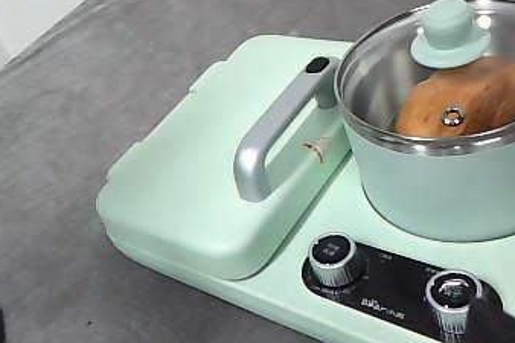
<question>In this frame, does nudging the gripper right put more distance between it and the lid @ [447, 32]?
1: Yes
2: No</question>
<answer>2</answer>
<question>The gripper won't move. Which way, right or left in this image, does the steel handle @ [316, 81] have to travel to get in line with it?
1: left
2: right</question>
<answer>1</answer>
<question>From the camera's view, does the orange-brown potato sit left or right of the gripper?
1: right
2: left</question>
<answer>1</answer>
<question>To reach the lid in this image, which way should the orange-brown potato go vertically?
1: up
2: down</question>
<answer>1</answer>
